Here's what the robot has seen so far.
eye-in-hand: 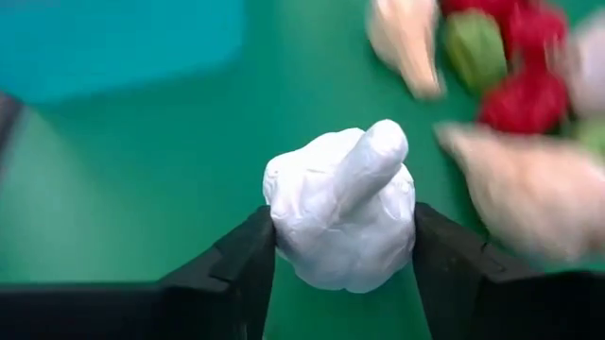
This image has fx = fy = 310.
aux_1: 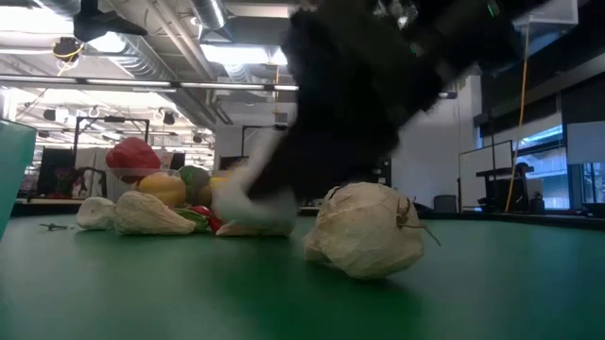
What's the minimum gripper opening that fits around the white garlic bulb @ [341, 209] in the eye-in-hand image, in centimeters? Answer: 4.4
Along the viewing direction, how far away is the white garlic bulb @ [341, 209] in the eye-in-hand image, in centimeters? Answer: 8.8
